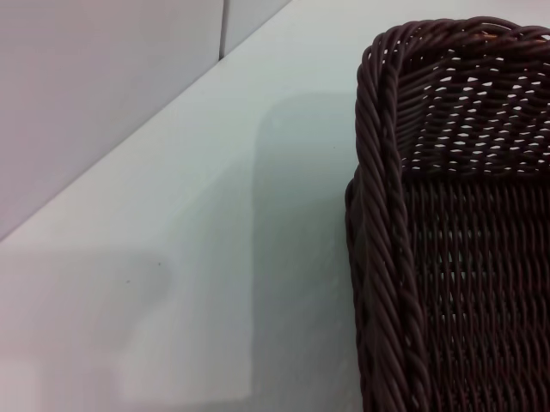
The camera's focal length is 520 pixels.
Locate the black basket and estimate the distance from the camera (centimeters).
(430, 215), 30.1 cm
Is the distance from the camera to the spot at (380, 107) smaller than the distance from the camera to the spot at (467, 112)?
Yes
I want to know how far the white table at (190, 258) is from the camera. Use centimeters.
27.7
